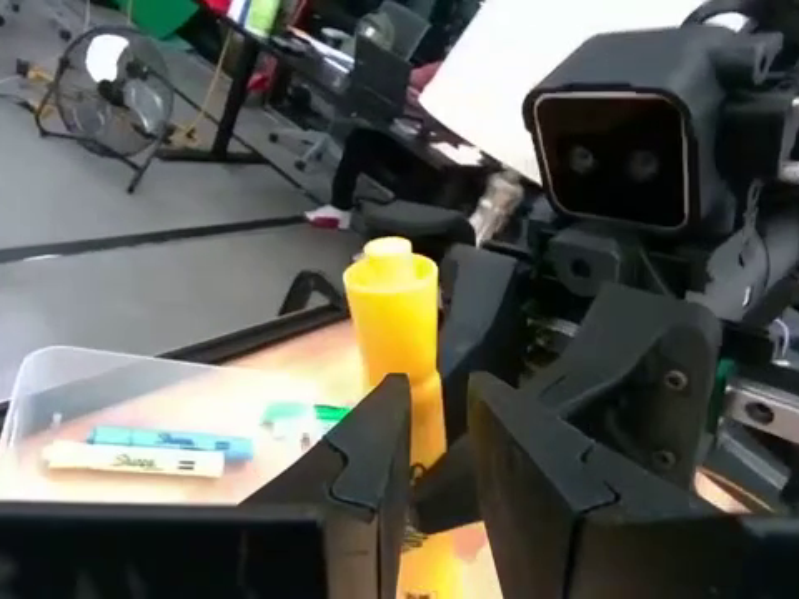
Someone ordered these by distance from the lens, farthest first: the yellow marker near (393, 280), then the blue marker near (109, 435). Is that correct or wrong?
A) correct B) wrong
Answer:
B
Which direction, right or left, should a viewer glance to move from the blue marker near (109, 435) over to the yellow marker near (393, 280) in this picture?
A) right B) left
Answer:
A
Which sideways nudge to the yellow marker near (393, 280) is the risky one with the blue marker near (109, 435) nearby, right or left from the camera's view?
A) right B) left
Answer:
B
